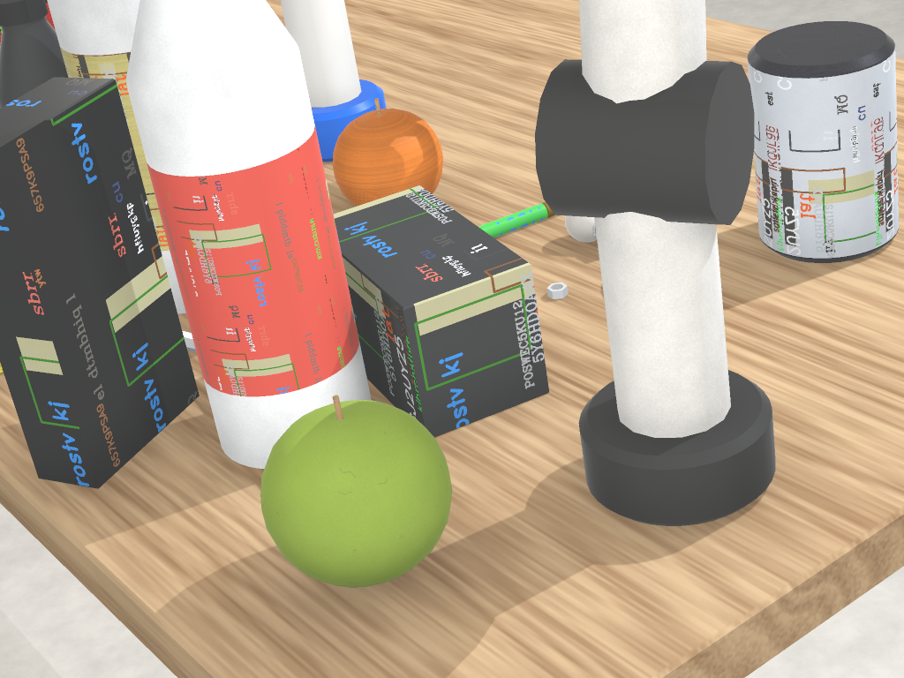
Question: What distance separates the surface at (468, 351) from the camera (cm)?
Answer: 74.4 cm

Question: If you stretched a string from the nut at (557, 290) straight to the can at (825, 140), how long would it be (cm)?
Answer: 15.9 cm

Question: how far away is the can at (825, 140) from the camera in this shot
Give it in cm.
Answer: 80.9 cm

Question: Give me the depth of the surface at (577, 384). Give it in cm.
Answer: 77.7 cm

